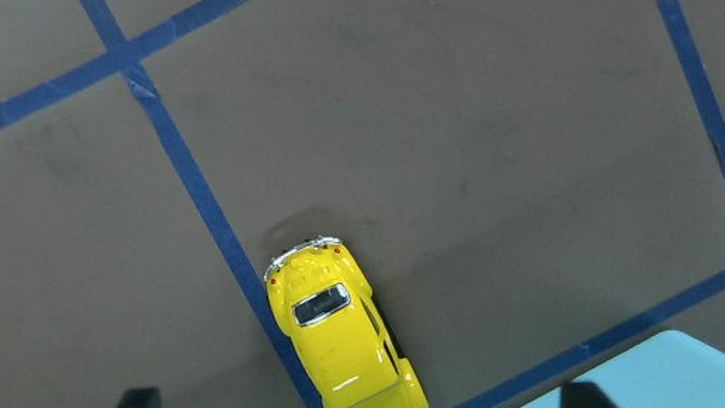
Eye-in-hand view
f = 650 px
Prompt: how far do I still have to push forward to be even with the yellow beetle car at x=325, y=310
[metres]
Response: approx. 0.128 metres

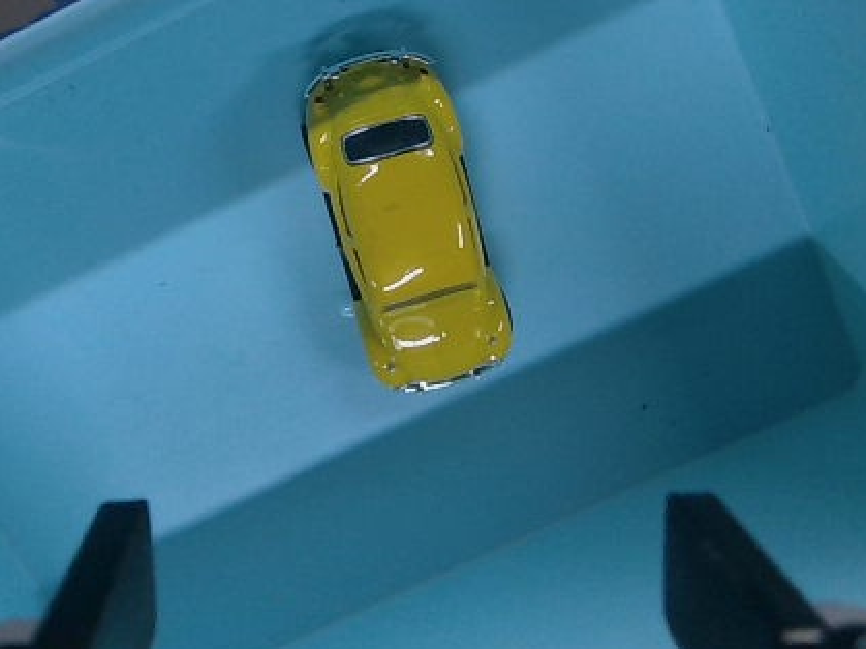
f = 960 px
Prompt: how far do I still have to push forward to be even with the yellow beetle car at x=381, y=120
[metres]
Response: approx. 0.122 metres

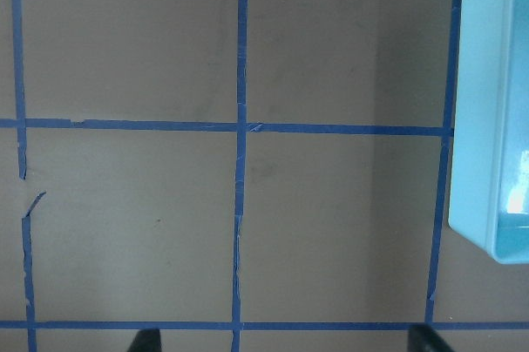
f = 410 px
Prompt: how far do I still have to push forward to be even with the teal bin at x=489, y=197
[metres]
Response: approx. 0.246 metres

